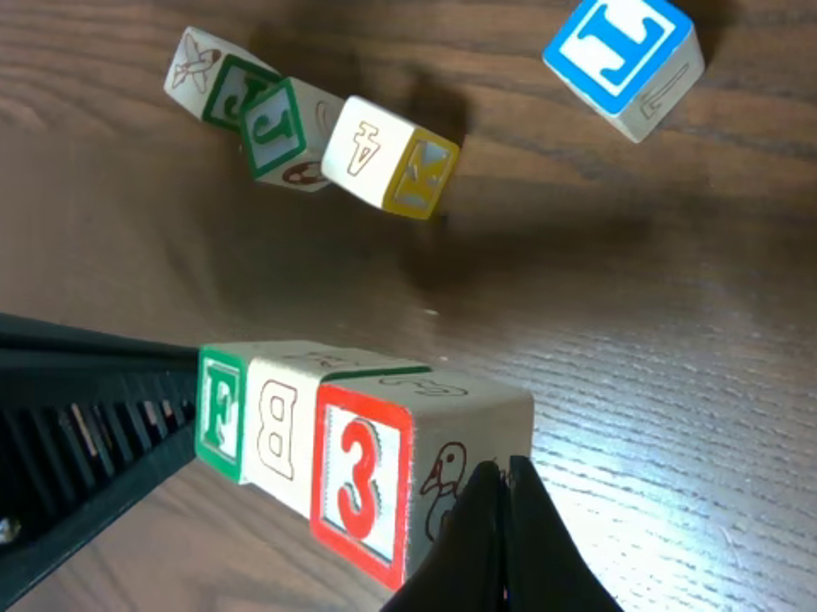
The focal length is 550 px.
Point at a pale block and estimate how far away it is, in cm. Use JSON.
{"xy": [623, 51], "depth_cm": 14.3}
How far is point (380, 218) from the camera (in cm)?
21.7
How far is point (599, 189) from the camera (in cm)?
17.7
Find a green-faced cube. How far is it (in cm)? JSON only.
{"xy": [286, 121], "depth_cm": 19.8}
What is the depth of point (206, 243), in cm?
26.4
